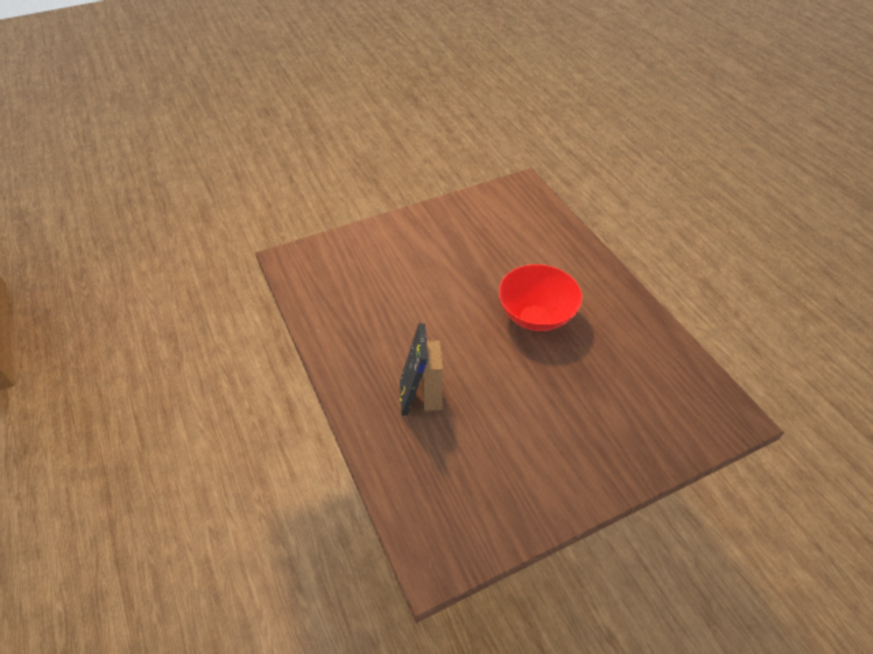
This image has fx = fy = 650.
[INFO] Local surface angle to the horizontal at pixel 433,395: 90 degrees
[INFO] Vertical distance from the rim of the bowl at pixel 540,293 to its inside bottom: 75mm
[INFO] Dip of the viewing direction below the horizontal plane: 50 degrees
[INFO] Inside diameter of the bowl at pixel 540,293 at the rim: 165mm
